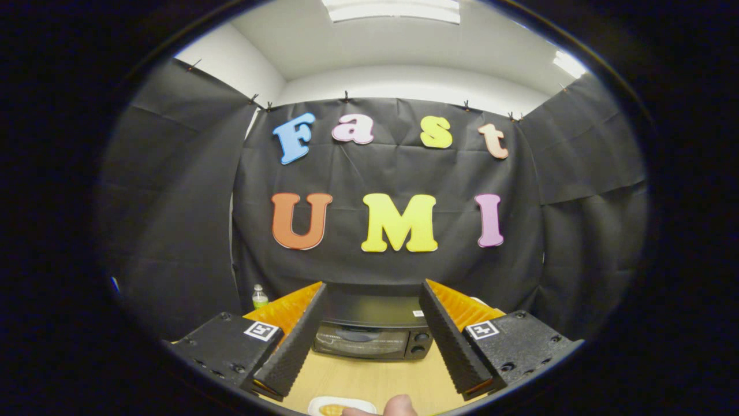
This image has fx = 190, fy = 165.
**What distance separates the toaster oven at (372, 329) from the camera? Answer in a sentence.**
The camera sees the toaster oven at (372, 329) at a depth of 37.9cm.

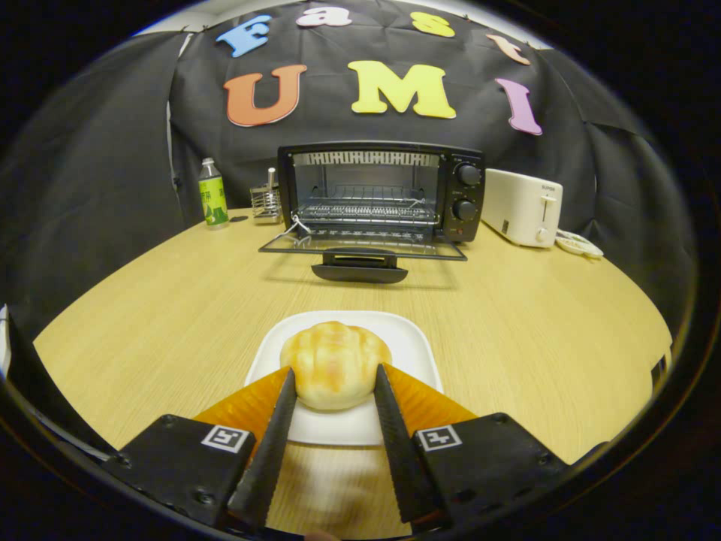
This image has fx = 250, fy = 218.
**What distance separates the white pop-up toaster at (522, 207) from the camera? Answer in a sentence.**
The camera sees the white pop-up toaster at (522, 207) at a depth of 38.3cm.

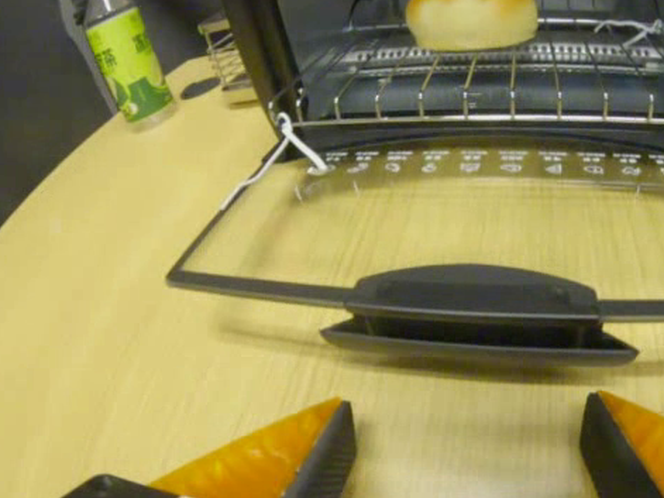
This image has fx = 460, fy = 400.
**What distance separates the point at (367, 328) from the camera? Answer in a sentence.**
The camera sees the point at (367, 328) at a depth of 15.8cm.

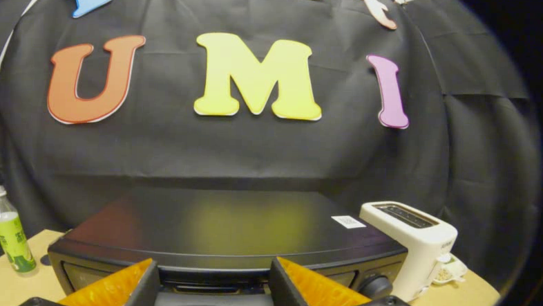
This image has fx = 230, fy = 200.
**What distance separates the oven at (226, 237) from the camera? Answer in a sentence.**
The camera sees the oven at (226, 237) at a depth of 17.5cm.

